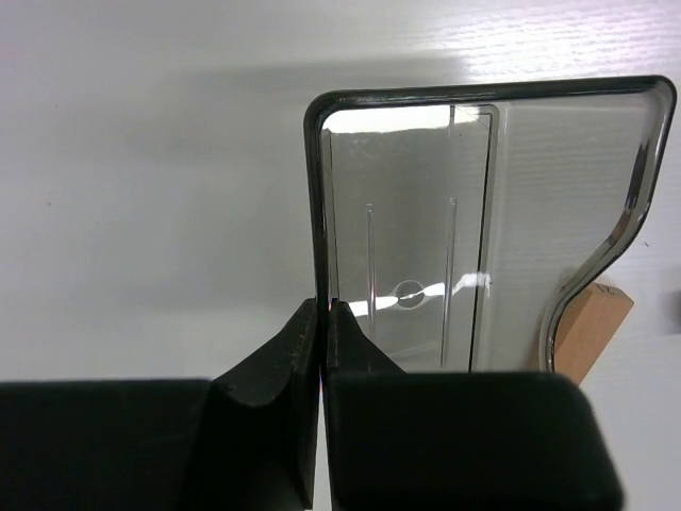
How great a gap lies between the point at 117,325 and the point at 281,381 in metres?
0.215

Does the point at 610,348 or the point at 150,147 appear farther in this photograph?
the point at 610,348

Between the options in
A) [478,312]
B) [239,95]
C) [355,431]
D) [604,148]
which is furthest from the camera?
[239,95]

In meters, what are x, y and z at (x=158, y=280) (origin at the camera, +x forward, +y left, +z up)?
(0.233, 0.105, -0.014)

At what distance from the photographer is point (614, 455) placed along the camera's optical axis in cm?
27.9

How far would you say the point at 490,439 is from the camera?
0.101 ft

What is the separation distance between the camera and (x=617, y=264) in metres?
0.215

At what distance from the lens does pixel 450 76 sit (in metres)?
0.179

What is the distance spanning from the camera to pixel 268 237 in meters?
0.218

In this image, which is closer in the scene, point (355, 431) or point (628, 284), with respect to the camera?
point (355, 431)

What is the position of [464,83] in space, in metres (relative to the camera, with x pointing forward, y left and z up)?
(0.180, -0.052, 0.075)

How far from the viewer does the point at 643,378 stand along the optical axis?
0.248 meters

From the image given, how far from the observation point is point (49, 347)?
0.260 m

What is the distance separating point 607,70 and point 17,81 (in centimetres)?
26.1

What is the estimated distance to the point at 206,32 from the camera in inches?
6.93

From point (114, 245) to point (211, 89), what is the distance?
102 millimetres

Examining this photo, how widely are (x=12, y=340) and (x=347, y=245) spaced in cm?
24.3
